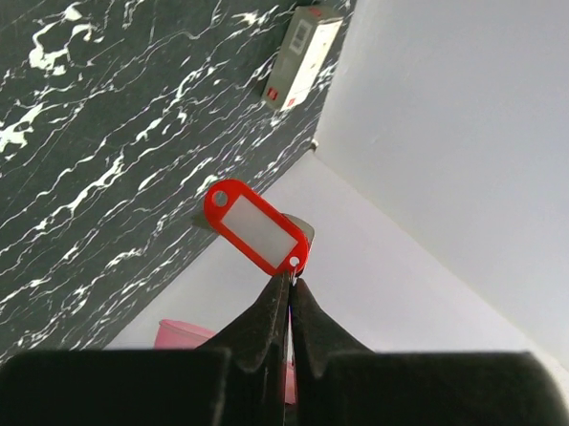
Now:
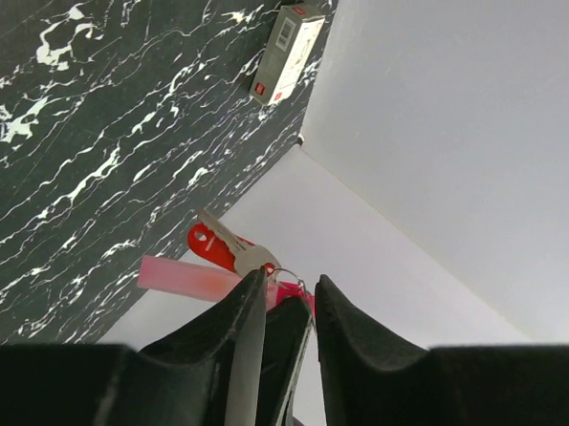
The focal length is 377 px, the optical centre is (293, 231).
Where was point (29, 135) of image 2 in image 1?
[23, 143]
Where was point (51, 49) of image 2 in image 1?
[45, 52]
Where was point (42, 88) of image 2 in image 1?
[36, 94]
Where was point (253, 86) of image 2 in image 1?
[266, 91]
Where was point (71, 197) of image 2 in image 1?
[71, 207]
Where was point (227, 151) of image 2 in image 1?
[237, 157]
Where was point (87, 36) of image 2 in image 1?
[85, 39]
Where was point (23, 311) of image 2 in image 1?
[22, 323]
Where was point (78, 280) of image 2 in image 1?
[81, 290]
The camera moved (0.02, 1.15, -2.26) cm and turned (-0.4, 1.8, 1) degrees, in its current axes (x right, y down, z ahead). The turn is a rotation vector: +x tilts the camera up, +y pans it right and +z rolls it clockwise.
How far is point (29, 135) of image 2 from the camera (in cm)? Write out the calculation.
Same point in image 1: (23, 143)
Lens distortion: small
Without the rotation = (23, 143) rotated by (0.4, -1.8, -1) degrees = (3, 143)
Disparity in x = 3 - 29 = -26 px
Pixels from centre = 3 - 293 = -290 px
Depth = (focal length × move right - pixels from centre × move ahead) / disparity = (377 × 0.02 - (-290) × (-2.26)) / (-26) = (7.54 - 655.4) / (-26) = -647.86 / (-26) = 24.9 cm
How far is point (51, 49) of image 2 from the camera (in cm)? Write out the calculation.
Same point in image 1: (45, 52)
Lens distortion: small
Without the rotation = (45, 52) rotated by (0.4, -1.8, -1) degrees = (24, 49)
Disparity in x = 24 - 51 = -27 px
Pixels from centre = 24 - 293 = -269 px
Depth = (focal length × move right - pixels from centre × move ahead) / disparity = (377 × 0.02 - (-269) × (-2.26)) / (-27) = (7.54 - 607.94) / (-27) = -600.4 / (-27) = 22.2 cm
